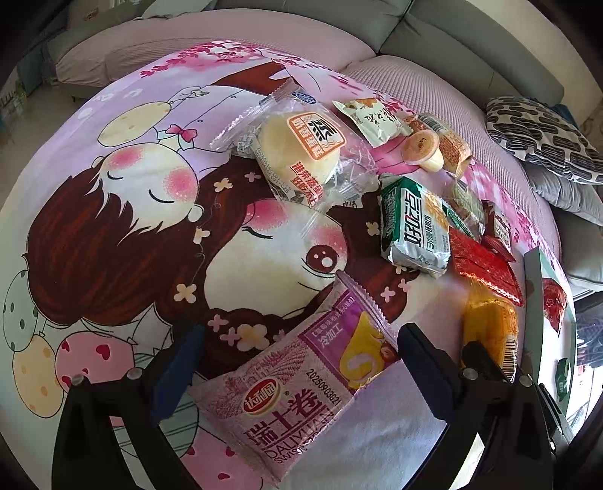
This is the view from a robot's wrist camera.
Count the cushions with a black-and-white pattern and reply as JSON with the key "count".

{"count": 1}

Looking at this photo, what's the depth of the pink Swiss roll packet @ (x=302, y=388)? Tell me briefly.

The depth of the pink Swiss roll packet @ (x=302, y=388) is 8.4 cm.

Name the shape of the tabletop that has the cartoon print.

Round

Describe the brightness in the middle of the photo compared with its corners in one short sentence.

The middle is well lit, while the corners are darker.

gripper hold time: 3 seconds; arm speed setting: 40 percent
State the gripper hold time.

3 seconds

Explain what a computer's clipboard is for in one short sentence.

It temporarily holds copied or cut data so it can be pasted elsewhere.

